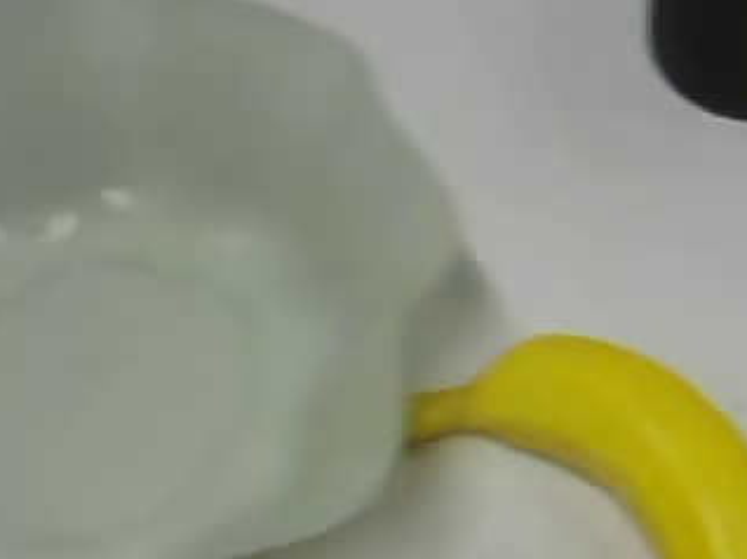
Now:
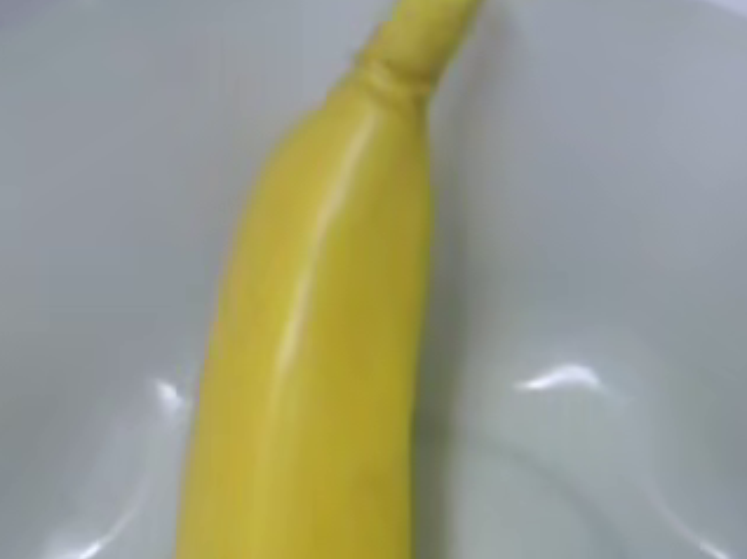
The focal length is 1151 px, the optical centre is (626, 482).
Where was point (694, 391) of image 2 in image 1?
[269, 218]
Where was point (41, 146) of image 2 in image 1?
out of view
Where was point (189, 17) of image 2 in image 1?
out of view
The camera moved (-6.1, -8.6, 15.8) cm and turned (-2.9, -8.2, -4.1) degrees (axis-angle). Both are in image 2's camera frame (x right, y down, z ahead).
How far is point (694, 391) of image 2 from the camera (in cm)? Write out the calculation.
Match in image 1: (269, 218)
Lens distortion: small
Corrected for the turn = (269, 218) rotated by (2.9, 8.2, 4.1) degrees = (461, 147)
Disparity in y = 147 − 391 = -244 px
Pixels from centre = 147 − 482 = -335 px
Depth = (focal length × move down − pixels from centre × move ahead) ÷ disparity = (1151 × (-8.6) − (-335) × 15.8) ÷ (-244) = (-9898.6 − (-5293)) ÷ (-244) = -4605.6 ÷ (-244) = 18.9 cm
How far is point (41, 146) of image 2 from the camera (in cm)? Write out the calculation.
Match in image 1: out of view, so can't triangulate
Depth ≈ 18.1 cm
